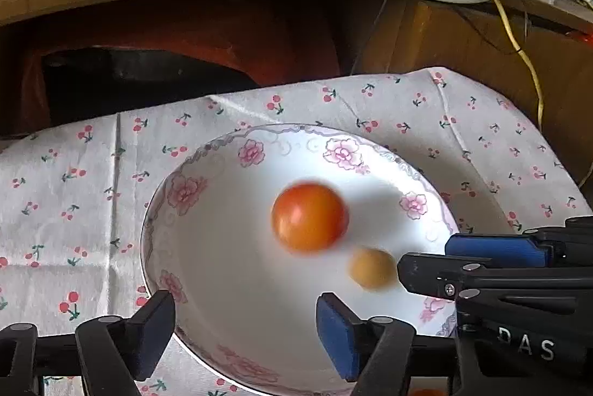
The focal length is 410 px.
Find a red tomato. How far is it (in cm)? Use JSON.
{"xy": [307, 216], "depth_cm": 22.0}
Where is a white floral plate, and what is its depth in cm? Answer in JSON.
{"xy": [244, 295], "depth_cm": 22.0}
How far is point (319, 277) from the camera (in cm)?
23.1
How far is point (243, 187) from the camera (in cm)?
26.4
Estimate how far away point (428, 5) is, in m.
0.31
